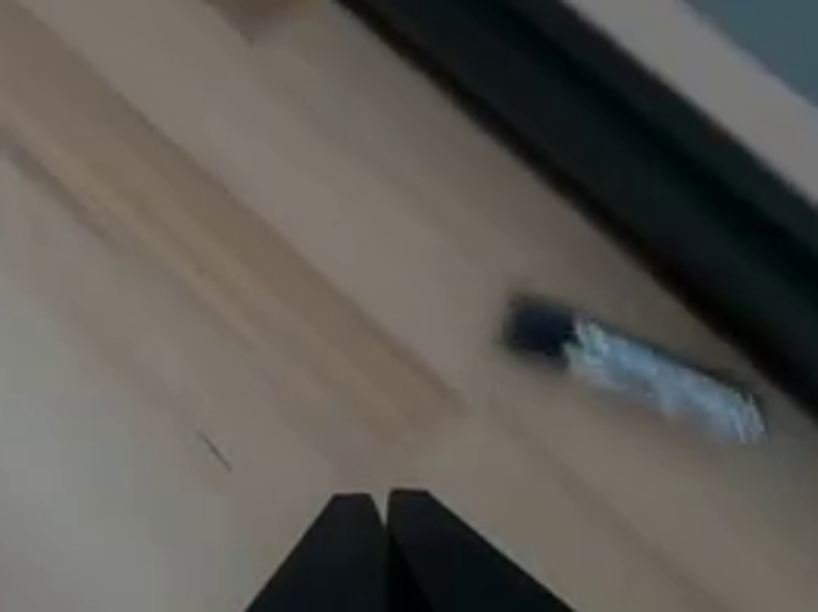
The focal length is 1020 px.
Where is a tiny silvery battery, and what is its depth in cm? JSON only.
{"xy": [554, 335], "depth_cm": 17.6}
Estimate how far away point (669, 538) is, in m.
0.169
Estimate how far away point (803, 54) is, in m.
0.177
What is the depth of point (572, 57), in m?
0.165
